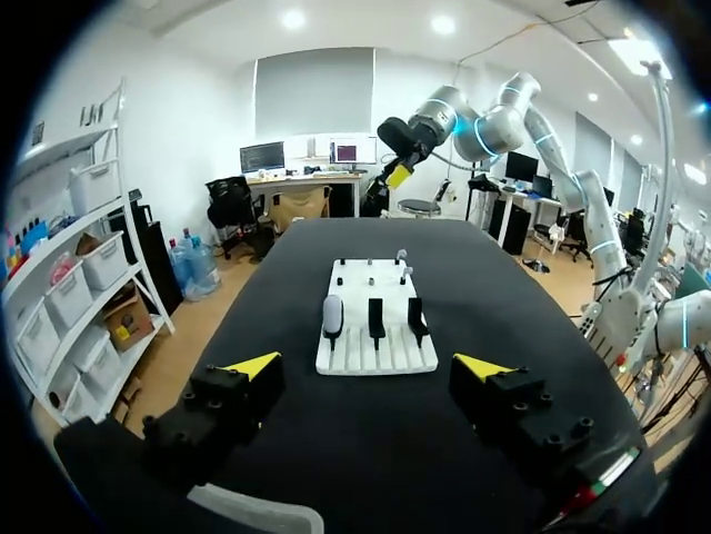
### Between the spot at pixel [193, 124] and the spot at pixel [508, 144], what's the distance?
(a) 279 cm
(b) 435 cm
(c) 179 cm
(a) 279 cm

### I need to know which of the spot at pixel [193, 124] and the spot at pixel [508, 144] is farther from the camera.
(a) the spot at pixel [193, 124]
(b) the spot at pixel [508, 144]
(a) the spot at pixel [193, 124]

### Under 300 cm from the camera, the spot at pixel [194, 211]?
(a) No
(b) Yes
(b) Yes

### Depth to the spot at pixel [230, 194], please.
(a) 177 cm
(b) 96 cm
(a) 177 cm

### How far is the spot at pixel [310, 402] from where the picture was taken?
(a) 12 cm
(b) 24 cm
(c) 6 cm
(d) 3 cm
(b) 24 cm

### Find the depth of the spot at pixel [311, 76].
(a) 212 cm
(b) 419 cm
(a) 212 cm

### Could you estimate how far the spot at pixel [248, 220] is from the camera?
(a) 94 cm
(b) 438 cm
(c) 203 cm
(c) 203 cm

